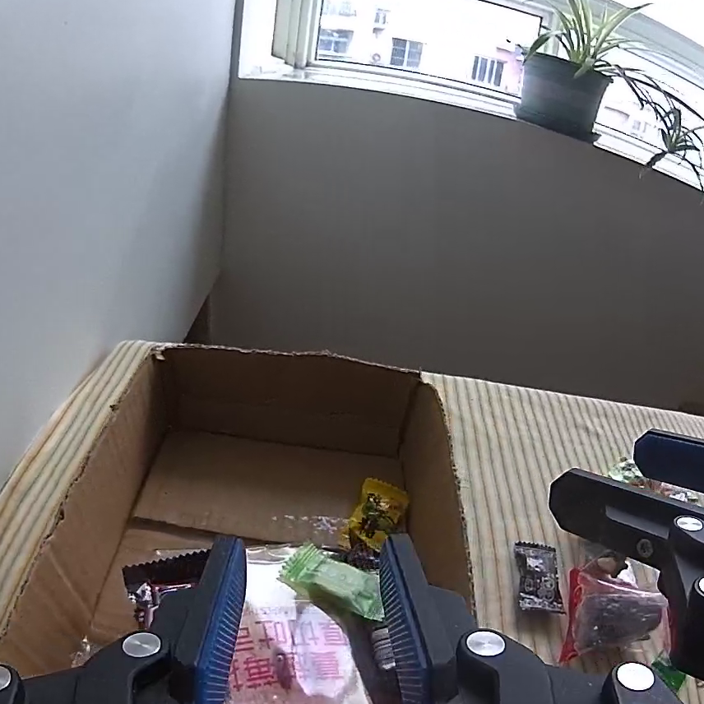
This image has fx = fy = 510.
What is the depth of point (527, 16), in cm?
101.8
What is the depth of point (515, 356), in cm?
85.1
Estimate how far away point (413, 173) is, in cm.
67.0
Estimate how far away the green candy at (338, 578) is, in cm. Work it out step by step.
Real span ≈ 2.2 cm
Endpoints: (326, 608), (346, 561)
Span in the image = √((346 − 326)² + (608 − 561)²) = 51 px
Depth = focal length × real span / span in the image = 510 × 2.2 / 51 = 22.0 cm
